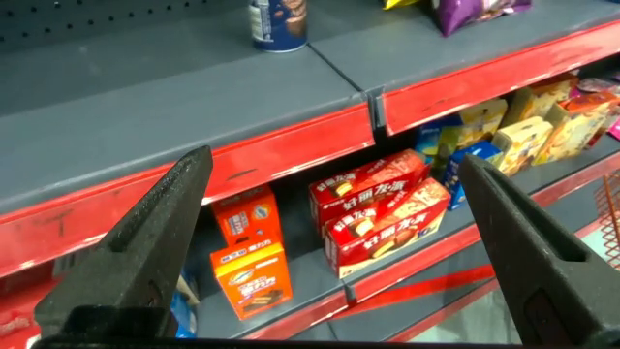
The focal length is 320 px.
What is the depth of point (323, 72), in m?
0.324
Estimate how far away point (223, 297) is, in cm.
58.8
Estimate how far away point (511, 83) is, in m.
0.352
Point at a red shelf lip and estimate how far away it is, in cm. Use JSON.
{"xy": [452, 91], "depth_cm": 32.5}
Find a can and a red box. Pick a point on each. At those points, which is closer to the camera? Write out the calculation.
Can: at (276, 15), depth ≈ 32.7 cm
Red box: at (388, 224), depth ≈ 55.4 cm
Compare the depths: 32.7 < 55.4
Answer: can
